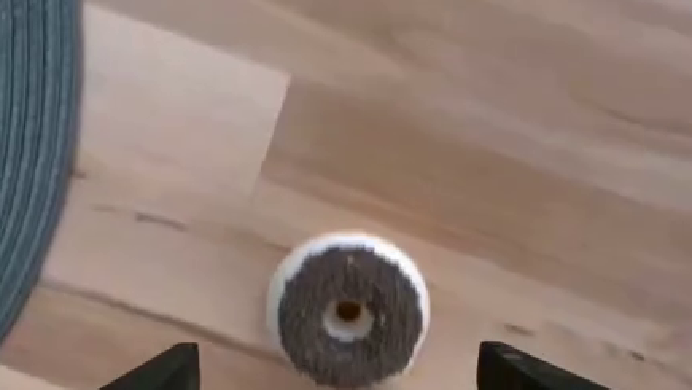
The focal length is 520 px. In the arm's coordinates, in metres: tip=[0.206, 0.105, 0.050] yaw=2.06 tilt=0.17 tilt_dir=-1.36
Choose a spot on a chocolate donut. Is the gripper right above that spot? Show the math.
Chocolate donut: pixel (347, 309)
Spot straight below the gripper: (359, 287)
Offset right in the image ≈ -0.004 m
Offset up in the image ≈ -0.009 m
Image right, in the arm's axes = (cos(yaw), sin(yaw)) = (cos(2.06), sin(2.06)) = (-0.470, 0.883)
Image up, in the arm's axes = (-sin(yaw), cos(yaw)) = (-0.883, -0.470)
Move = offset right × image right + offset up × image up = -0.004 × (-0.470, 0.883) + (-0.009) × (-0.883, -0.470) = (0.010, 0.001) m
Target = tip + move = (0.206, 0.105) + (0.010, 0.001) = (0.216, 0.106) m
Length of the move = √(0.010² + 0.001²) = 0.010 m
Lined up (within 0.02 m)? 0.010 < 0.02, so yes
